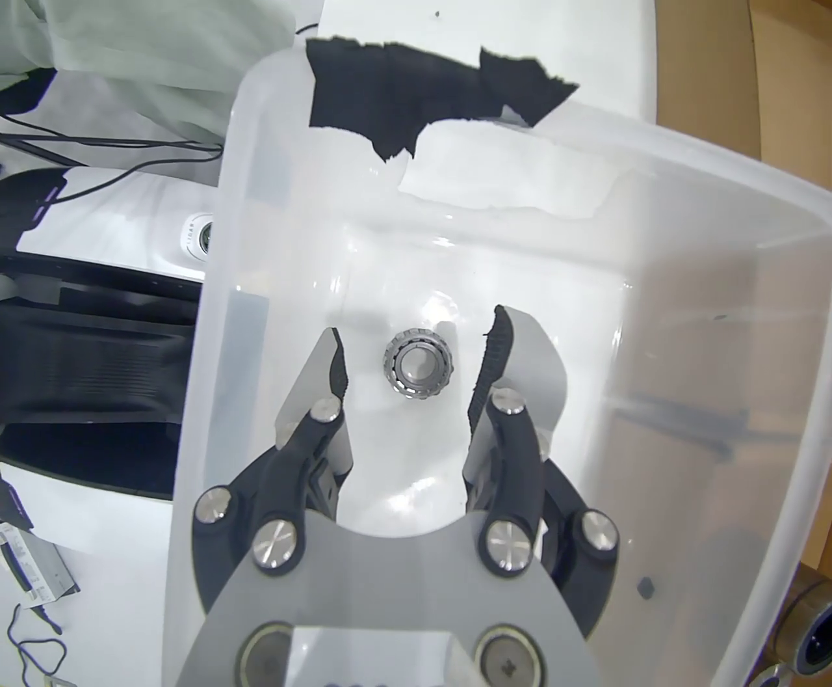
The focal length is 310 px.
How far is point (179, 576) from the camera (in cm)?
8.3
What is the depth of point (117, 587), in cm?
41.5
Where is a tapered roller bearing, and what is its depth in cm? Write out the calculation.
Pixel: (418, 369)
Opposite edges: (418, 328), (418, 399)
Apparent size = 399 - 328 = 71 px
Actual size ~ 3.7 cm
Distance = focal length * actual size / apparent size = 310 * 3.7 / 71 = 16.2 cm
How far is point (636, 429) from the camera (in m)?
0.158
